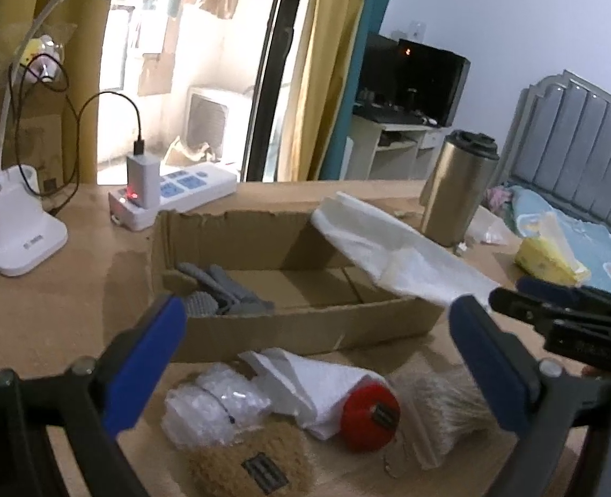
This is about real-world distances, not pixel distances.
> What distance separates the spot at pixel x=325, y=488 from the spot at pixel x=235, y=15? Roughly is fine. Use a full sentence.
Between the spot at pixel x=325, y=488 and the spot at pixel x=235, y=15, the distance is 183 cm.
> The spot at pixel x=394, y=58 closer than the spot at pixel x=204, y=195? True or false?
False
> The spot at pixel x=240, y=217 is how far from the camera? Roughly is fine. Use a full sentence.
From where the picture was taken, the spot at pixel x=240, y=217 is about 31 cm away.
> Compare the depth of the spot at pixel x=397, y=124 and the spot at pixel x=90, y=16. Which is farther? Use a full sentence.
Between the spot at pixel x=397, y=124 and the spot at pixel x=90, y=16, the one lying at greater depth is the spot at pixel x=397, y=124.
> What distance is the spot at pixel x=325, y=488 from the camera at? Roughly is fine. Use a full sentence.
The camera is separated from the spot at pixel x=325, y=488 by 18 cm.
> Any idea how far the spot at pixel x=240, y=217 is from the spot at pixel x=394, y=58? Roughly is fine. Use a full sentence.
distance from the spot at pixel x=240, y=217 to the spot at pixel x=394, y=58 is roughly 176 cm
> Under 80 cm from the camera, the spot at pixel x=235, y=15? True or false?
False
> Measure how far the spot at pixel x=90, y=16 and the spot at pixel x=204, y=195 are from each other. Roughly is fine. Use a full sentence.
Taking depth into account, the spot at pixel x=90, y=16 and the spot at pixel x=204, y=195 are 34 cm apart.
